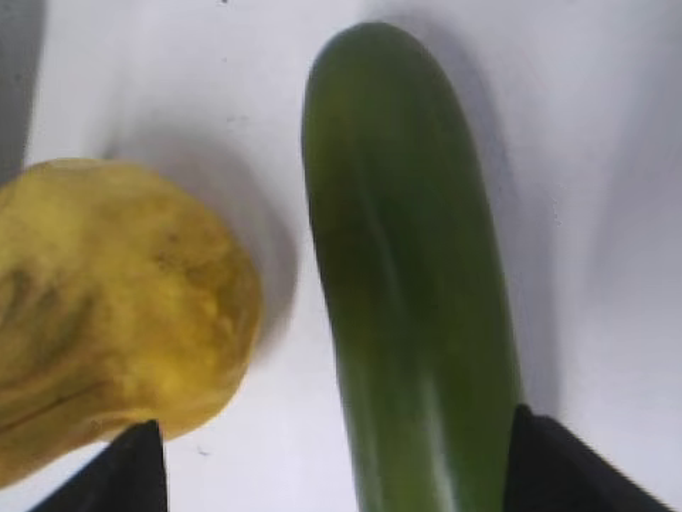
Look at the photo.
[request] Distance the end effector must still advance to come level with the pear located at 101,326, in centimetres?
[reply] 3.3 centimetres
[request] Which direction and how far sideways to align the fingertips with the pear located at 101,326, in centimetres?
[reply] left by 4.8 centimetres
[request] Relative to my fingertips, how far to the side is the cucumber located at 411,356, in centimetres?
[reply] right by 1.6 centimetres
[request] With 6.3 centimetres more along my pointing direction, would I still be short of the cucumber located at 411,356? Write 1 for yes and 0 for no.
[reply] 0
